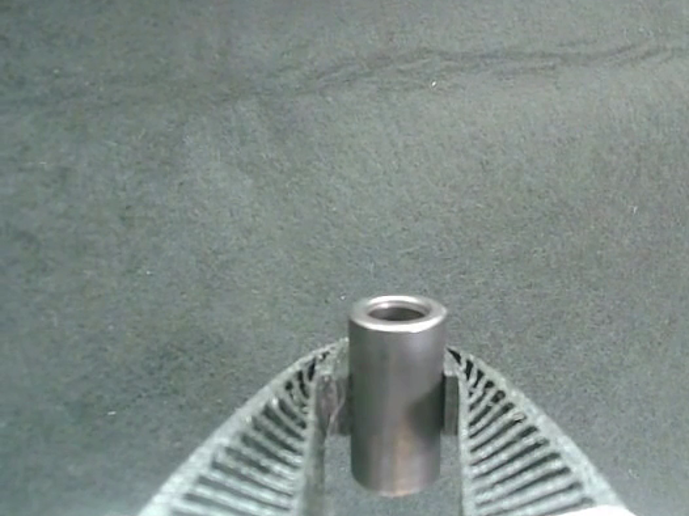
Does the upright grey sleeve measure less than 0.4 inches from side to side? No.
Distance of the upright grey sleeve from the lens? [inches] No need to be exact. Maybe 4 inches.
